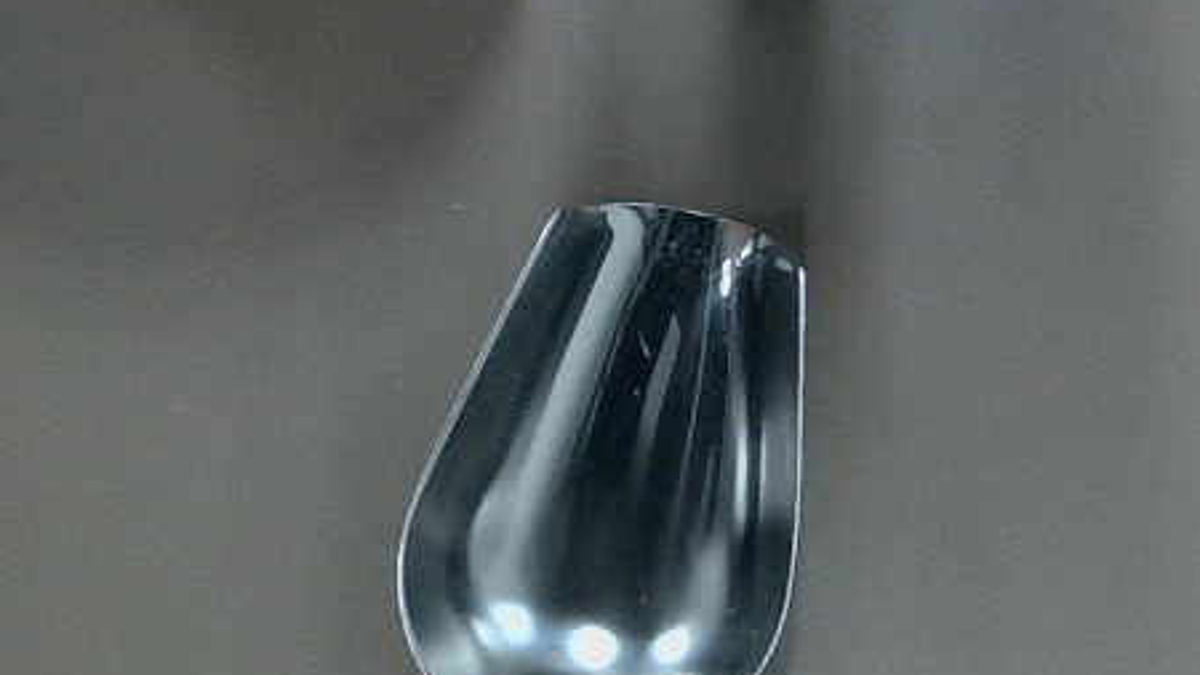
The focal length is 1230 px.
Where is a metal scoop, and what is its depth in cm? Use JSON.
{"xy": [620, 532], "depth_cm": 30.5}
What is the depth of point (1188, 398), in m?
0.327
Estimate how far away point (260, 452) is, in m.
0.347
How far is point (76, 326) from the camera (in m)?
0.353
